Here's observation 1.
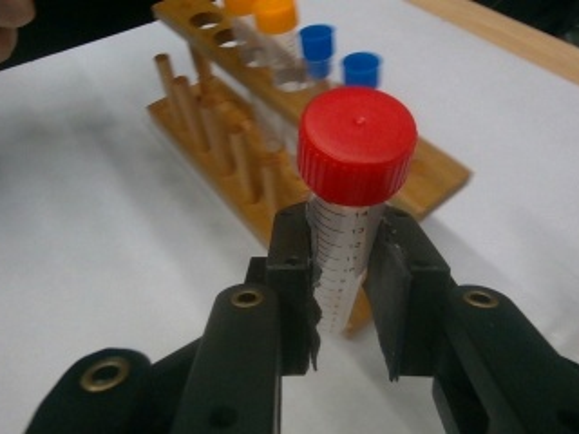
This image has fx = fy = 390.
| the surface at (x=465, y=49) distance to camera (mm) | 376 |
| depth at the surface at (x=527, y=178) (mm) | 275 |
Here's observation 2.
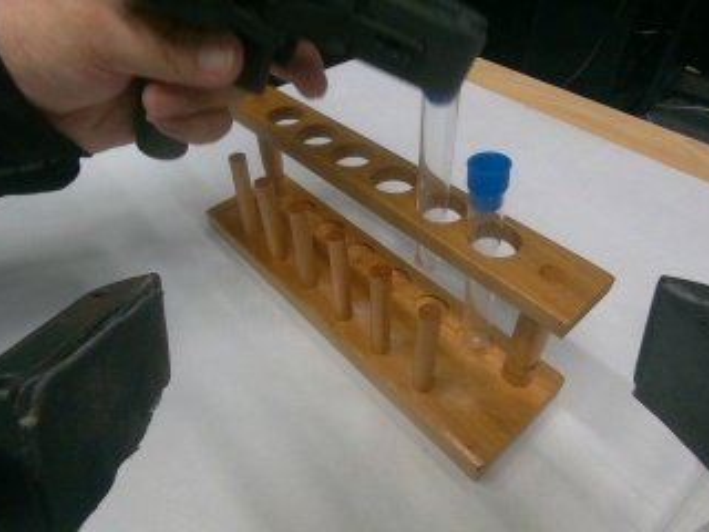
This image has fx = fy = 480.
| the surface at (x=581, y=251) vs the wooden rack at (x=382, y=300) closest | wooden rack at (x=382, y=300) |
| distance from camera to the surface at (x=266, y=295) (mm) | 298 |
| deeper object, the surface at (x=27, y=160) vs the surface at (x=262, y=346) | surface at (x=262, y=346) |
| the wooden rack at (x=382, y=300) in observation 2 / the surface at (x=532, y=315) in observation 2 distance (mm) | 66 |
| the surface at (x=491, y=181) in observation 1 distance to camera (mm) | 274 |
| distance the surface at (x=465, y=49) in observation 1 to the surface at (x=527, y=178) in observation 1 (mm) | 169 |
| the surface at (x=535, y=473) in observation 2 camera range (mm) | 218 |
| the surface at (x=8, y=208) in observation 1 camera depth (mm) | 282 |
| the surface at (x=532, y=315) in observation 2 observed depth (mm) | 183 |
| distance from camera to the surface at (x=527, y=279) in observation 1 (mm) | 227 |
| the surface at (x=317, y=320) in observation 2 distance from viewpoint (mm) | 267 |
